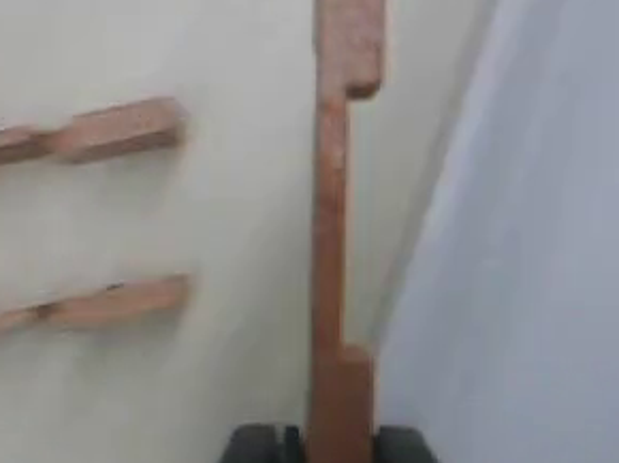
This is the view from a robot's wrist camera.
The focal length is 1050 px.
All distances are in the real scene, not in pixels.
**How much distance lies between point [436, 231] and point [421, 267], point to point?**
0.3 in

**How far does point [421, 267] lie from the point of view of this shot?
A: 8.3 in
B: 17.9 in**
A

**please estimate depth for point [436, 231]
A: 0.8 in
B: 8.3 in
C: 1.8 in
D: 3.8 in**
B

**Work out how far point [88, 406] is from the camera's viewpoint.
A: 4.7 in
B: 8.3 in**
B

**Estimate the camera's range to point [82, 190].
A: 8.4 in
B: 5.4 in
C: 12.8 in
D: 19.7 in**
A

**Tell me the distance from the viewpoint to point [483, 137].
A: 4.4 in
B: 2.3 in
C: 16.1 in
D: 8.4 in**
D

**Range to point [223, 180]?
A: 18.1 in
B: 8.4 in**
B

